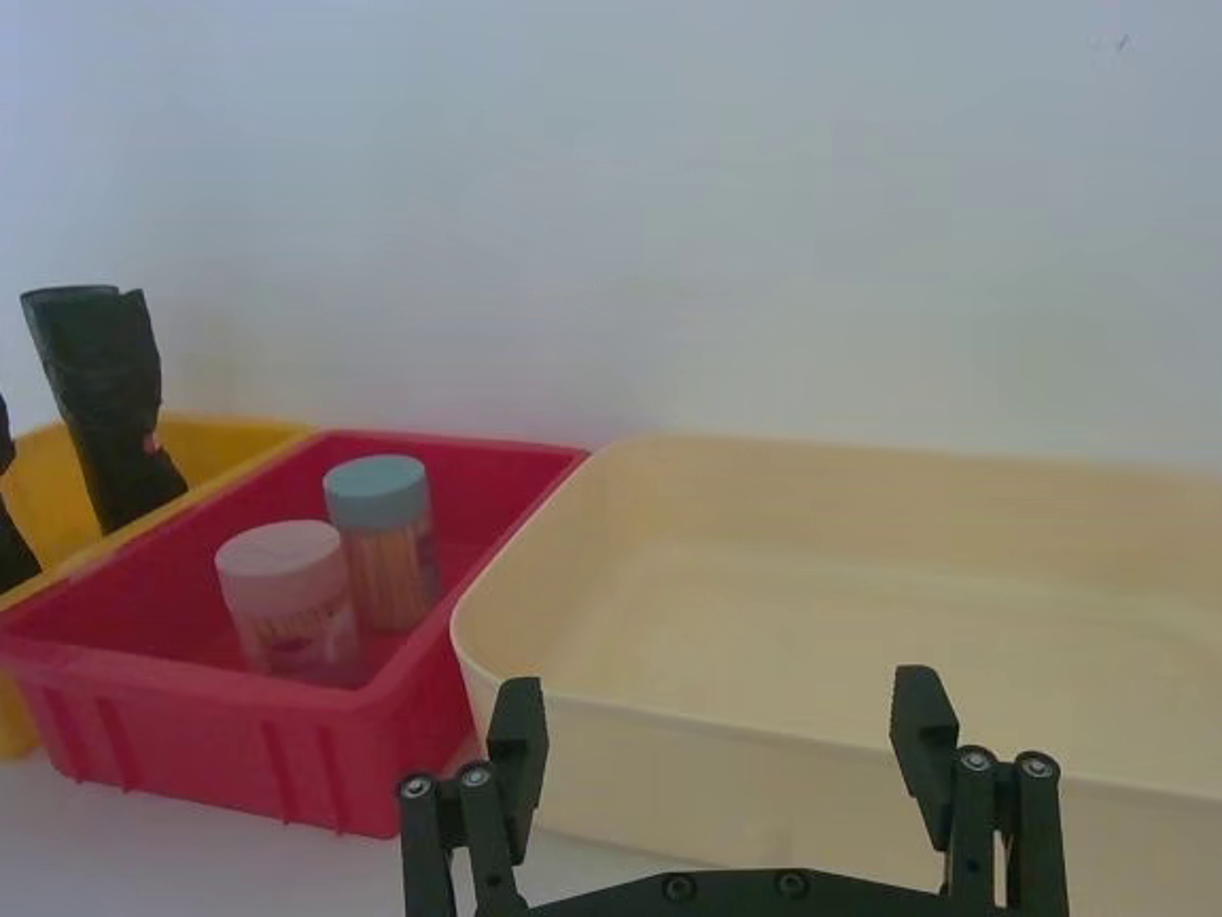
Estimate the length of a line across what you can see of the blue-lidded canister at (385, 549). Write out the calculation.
Real size ≈ 9.1 cm
Edges: (370, 456), (399, 630)
Apparent size = √((399 - 370)² + (630 - 456)²) = 176 px
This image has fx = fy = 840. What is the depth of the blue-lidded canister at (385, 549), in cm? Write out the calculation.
Depth = focal length × real size / apparent size = 840 × 9.1 / 176 = 43.4 cm
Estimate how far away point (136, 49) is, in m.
0.472
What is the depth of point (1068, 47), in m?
0.379
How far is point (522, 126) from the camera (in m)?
0.444
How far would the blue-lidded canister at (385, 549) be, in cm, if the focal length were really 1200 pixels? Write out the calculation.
Depth = focal length × real size / apparent size = 1200 × 9.1 / 176 = 62.0 cm
